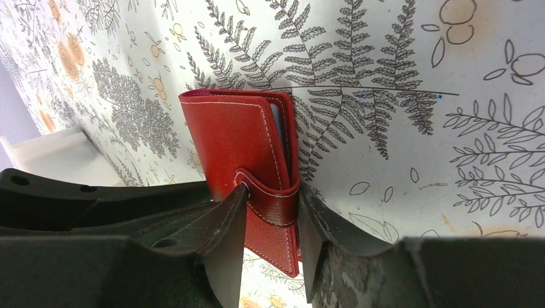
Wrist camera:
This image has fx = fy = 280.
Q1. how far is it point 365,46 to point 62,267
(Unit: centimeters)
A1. 10.3 centimeters or so.

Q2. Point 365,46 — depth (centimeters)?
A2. Approximately 9.9 centimeters.

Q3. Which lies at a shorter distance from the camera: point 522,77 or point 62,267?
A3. Going with point 62,267.

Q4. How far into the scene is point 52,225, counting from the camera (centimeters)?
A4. It's roughly 16.0 centimeters from the lens.

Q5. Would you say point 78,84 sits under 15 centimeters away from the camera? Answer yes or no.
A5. No.

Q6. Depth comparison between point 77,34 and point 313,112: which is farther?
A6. That would be point 77,34.

